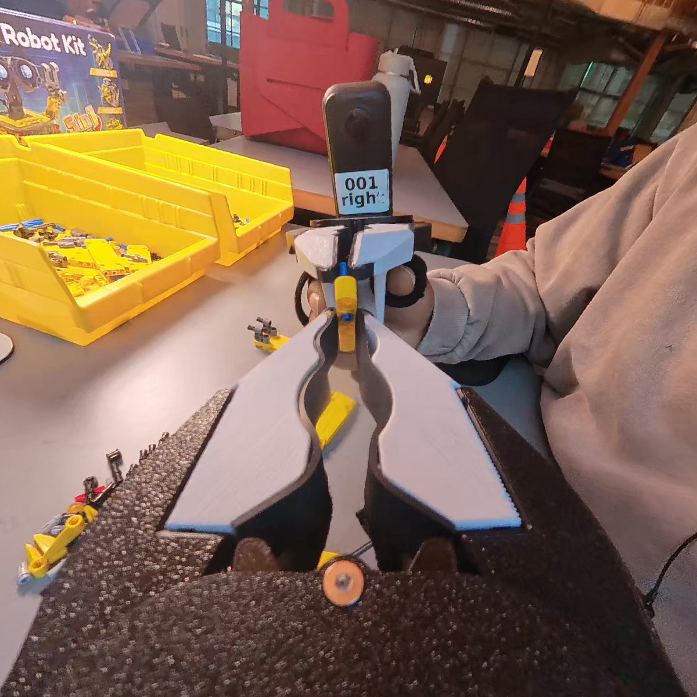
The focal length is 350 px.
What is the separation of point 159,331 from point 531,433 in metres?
0.391

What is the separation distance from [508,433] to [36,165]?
632 mm

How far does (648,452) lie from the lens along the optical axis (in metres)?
0.241

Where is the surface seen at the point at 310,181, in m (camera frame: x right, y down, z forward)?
(-0.078, -0.344, 0.746)

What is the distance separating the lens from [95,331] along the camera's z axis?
33.1 cm

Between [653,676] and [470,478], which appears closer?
[653,676]

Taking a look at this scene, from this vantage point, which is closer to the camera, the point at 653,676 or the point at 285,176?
the point at 653,676

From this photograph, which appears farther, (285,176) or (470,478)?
(285,176)

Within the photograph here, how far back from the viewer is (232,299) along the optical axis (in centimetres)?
44.4

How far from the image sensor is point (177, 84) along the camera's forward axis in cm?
338.5

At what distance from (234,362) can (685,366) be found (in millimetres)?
356

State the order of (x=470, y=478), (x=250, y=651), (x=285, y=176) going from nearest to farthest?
(x=250, y=651) → (x=470, y=478) → (x=285, y=176)

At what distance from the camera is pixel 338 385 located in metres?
0.353

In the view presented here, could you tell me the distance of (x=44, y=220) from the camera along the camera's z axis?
502 mm

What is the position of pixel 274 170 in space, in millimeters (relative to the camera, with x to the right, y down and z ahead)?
(-125, -299, 610)

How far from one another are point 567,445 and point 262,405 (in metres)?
0.304

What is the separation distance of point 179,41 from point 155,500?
18.009 ft

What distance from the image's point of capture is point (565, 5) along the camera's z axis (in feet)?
15.981

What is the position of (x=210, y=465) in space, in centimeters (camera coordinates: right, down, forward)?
(-2.9, 2.5, 7.4)

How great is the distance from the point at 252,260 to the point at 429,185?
2.120 feet

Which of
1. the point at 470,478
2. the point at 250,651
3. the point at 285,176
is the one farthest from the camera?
the point at 285,176

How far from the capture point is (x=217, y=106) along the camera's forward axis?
372.9cm

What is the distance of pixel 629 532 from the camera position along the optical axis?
0.227m
